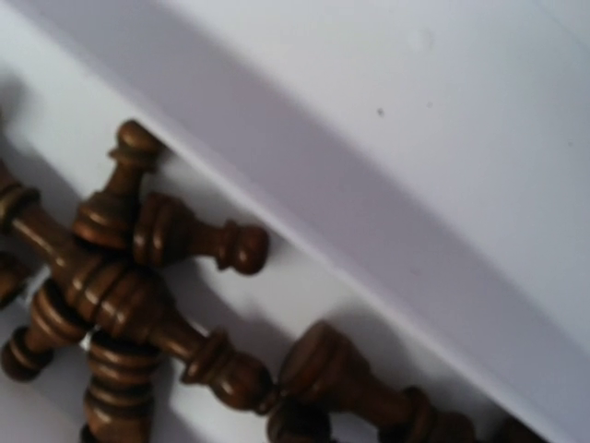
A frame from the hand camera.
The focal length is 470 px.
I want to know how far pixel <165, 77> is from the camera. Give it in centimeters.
10.0 centimeters
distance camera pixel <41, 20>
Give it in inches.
3.9 inches
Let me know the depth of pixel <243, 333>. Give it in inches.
4.1 inches
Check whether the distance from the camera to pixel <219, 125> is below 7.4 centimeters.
no
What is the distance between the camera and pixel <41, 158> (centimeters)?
10.2 centimeters
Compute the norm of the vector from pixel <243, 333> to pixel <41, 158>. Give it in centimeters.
6.3 centimeters
